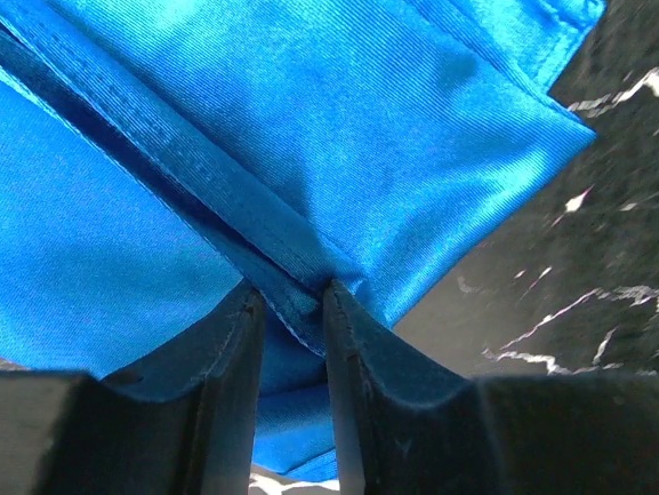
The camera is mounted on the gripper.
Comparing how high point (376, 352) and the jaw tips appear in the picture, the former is lower.
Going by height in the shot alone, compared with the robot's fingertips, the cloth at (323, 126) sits higher.
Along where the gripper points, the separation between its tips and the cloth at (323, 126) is 1.7 centimeters.
